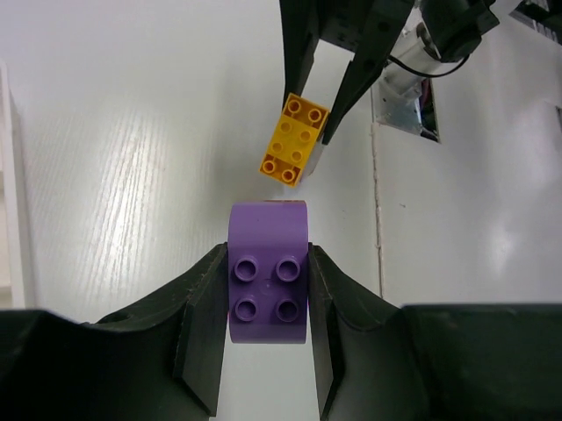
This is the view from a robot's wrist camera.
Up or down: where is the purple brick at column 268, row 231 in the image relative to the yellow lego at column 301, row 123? Down
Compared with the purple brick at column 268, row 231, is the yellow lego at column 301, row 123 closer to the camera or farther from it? Farther
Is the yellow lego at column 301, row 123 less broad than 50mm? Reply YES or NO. YES
